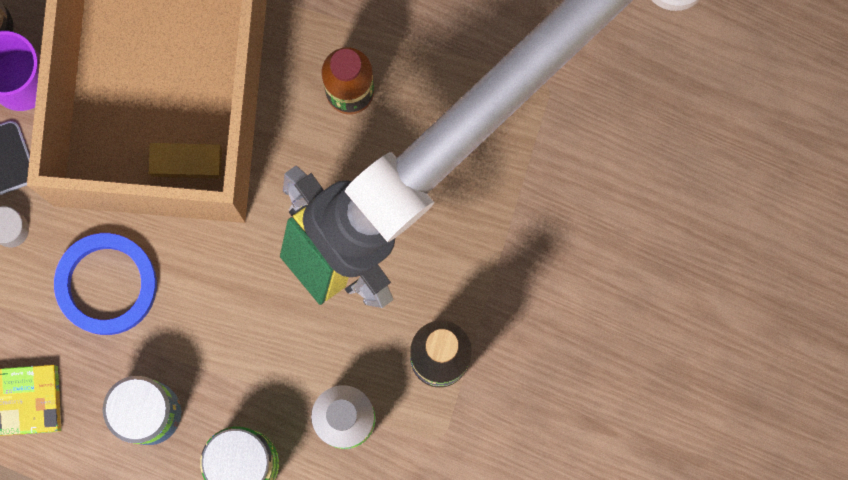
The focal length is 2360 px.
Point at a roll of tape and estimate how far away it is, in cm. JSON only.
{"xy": [73, 261], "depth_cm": 241.9}
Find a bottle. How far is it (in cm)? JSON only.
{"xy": [348, 80], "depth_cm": 231.6}
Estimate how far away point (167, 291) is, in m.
2.440
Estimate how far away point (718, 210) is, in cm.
245.2
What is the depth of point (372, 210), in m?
2.004
